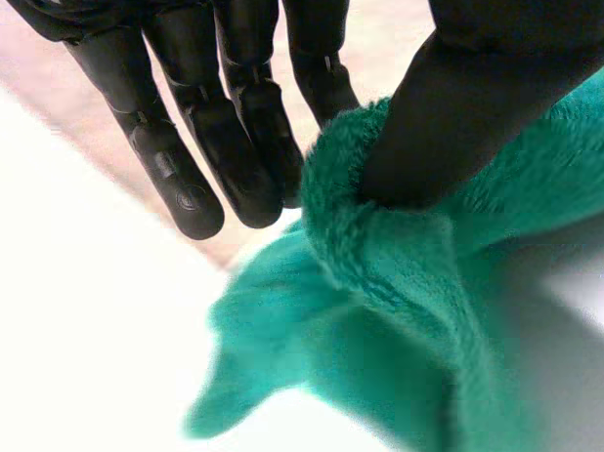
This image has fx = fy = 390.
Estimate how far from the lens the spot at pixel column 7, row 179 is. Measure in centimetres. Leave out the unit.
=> 41.8
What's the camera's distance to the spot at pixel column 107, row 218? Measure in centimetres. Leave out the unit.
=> 50.7
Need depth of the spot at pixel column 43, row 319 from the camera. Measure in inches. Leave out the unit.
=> 12.6
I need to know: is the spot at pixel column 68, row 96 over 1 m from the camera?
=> nope
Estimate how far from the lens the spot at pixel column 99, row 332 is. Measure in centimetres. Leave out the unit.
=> 35.1
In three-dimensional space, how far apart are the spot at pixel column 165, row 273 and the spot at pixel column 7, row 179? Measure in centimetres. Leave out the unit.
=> 20.0
